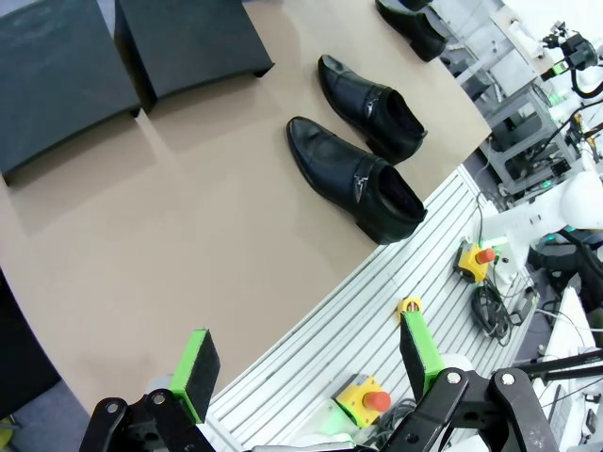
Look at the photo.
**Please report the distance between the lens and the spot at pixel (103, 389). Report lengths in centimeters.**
32.9 centimeters

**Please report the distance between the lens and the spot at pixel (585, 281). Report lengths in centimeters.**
206.3 centimeters

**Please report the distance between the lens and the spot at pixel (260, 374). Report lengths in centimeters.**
56.2 centimeters

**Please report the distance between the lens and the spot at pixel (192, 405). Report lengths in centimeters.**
10.6 centimeters

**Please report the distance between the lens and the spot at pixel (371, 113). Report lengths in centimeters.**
59.7 centimeters

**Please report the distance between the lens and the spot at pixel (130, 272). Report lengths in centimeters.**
39.2 centimeters

